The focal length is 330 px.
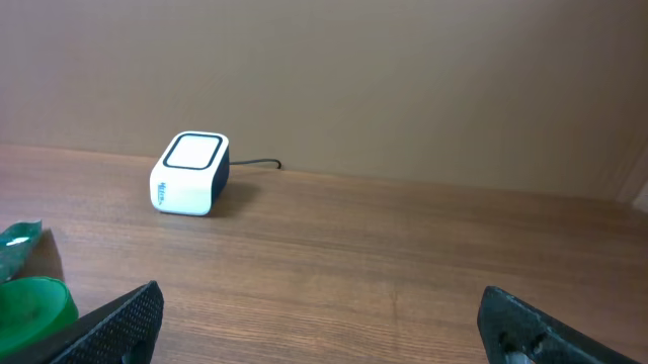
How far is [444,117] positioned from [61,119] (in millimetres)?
735

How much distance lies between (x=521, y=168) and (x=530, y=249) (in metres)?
0.210

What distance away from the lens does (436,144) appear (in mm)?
602

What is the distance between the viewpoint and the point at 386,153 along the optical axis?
24.31 inches

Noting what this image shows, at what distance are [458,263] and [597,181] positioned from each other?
404mm

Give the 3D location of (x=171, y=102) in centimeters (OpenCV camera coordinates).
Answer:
(-27.8, -14.6, 60.8)

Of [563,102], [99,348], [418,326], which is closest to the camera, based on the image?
[99,348]

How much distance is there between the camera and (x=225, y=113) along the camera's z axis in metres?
0.609

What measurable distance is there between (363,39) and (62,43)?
0.531 meters

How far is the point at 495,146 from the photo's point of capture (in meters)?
0.595

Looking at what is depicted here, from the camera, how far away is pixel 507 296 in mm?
83

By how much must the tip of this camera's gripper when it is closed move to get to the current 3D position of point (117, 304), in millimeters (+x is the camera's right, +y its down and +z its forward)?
(-48, -6, -18)

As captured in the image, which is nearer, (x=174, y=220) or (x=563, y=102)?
(x=174, y=220)

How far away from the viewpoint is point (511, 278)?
0.395 m

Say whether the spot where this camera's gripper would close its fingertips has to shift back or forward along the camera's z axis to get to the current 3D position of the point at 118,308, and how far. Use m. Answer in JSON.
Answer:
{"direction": "back", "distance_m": 0.019}

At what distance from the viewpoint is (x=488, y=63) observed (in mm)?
535

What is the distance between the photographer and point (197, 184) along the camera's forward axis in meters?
0.455

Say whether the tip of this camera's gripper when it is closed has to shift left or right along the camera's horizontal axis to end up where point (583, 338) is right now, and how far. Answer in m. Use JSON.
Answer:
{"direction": "right", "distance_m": 0.052}

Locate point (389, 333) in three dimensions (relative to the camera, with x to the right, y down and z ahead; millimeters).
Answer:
(65, 145, 311)

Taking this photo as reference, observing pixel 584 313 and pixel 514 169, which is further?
pixel 514 169

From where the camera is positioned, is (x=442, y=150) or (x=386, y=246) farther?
(x=442, y=150)

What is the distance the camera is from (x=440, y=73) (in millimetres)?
548

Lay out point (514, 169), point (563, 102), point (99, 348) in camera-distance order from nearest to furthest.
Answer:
point (99, 348), point (563, 102), point (514, 169)

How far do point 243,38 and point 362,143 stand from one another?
275 mm

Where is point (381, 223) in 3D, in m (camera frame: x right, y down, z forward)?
(0.090, 0.065, 0.490)

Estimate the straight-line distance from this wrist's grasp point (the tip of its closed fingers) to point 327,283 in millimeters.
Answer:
284

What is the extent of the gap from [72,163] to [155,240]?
337 millimetres
